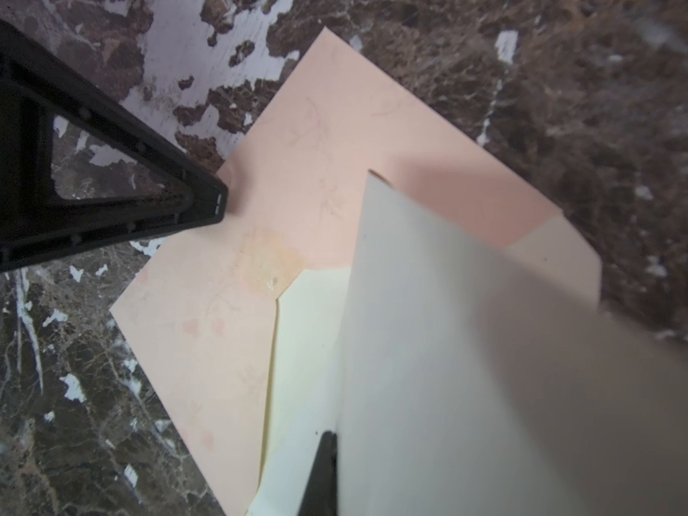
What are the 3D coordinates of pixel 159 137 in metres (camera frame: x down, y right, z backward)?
(-0.039, -0.063, -0.097)

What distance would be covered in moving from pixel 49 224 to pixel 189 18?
0.399ft

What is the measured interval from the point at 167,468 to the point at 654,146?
21.1 centimetres

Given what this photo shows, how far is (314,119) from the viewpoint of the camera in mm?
121

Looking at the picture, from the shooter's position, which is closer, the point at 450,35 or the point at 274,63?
the point at 450,35

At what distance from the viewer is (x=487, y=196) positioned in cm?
10.0

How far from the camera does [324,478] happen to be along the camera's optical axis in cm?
6.8

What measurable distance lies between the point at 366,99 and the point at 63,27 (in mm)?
209

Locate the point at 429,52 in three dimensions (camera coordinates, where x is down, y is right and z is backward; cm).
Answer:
(-7.3, 3.2, -11.1)

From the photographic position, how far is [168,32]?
15.0 centimetres

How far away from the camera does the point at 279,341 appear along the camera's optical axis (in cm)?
11.6

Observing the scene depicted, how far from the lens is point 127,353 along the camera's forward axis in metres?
0.138

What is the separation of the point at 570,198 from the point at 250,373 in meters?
0.128

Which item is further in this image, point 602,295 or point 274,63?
point 274,63

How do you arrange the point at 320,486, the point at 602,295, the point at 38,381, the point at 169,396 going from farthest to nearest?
the point at 38,381, the point at 169,396, the point at 602,295, the point at 320,486

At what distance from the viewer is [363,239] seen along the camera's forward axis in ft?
0.358

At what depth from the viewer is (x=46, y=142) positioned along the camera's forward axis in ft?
0.308

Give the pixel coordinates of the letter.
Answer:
[460,357]
